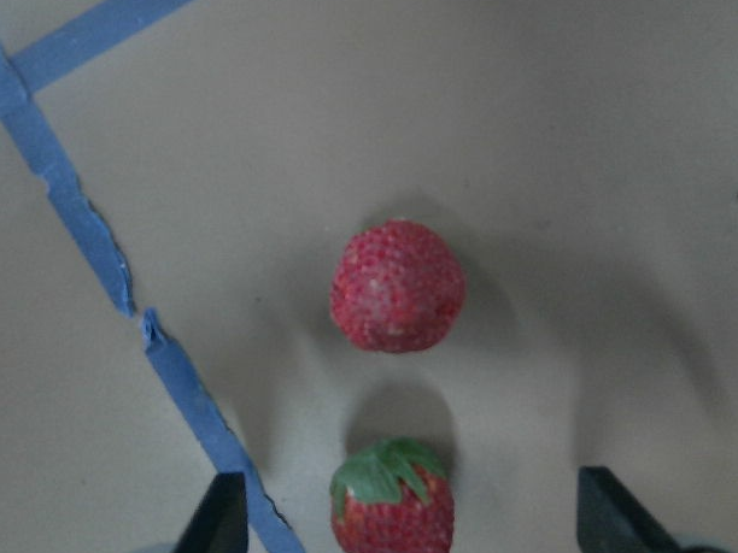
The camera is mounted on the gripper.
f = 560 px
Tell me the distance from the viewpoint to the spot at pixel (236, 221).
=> 0.143 metres
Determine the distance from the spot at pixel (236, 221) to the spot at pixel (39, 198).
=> 0.050 metres
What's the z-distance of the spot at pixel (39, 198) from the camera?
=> 0.141 metres
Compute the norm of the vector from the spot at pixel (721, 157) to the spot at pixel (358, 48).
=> 0.095 metres
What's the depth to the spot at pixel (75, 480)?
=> 0.155 metres
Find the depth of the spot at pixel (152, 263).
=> 0.145 metres
